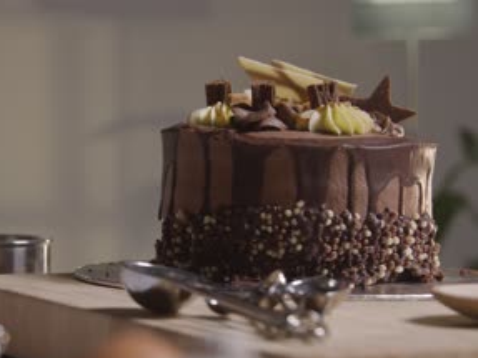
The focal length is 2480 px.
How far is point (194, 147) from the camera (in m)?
1.74
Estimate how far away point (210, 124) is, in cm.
176.6
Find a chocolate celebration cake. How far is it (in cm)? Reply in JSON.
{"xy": [297, 185], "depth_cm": 169.3}
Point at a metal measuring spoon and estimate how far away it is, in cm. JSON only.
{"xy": [239, 300], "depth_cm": 142.1}
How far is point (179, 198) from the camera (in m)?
1.75
